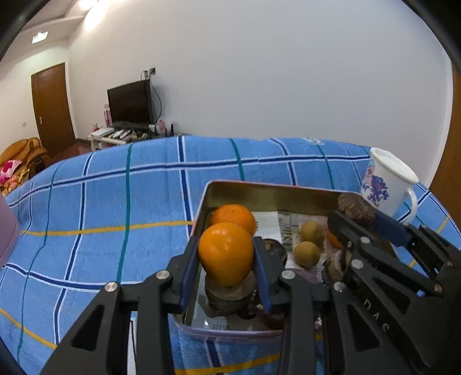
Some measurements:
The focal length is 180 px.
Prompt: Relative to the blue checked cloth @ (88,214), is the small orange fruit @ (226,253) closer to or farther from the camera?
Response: Closer.

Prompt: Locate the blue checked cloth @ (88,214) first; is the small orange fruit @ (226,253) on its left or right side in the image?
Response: Right.

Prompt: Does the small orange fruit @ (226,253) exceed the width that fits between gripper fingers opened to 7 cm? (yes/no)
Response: No.

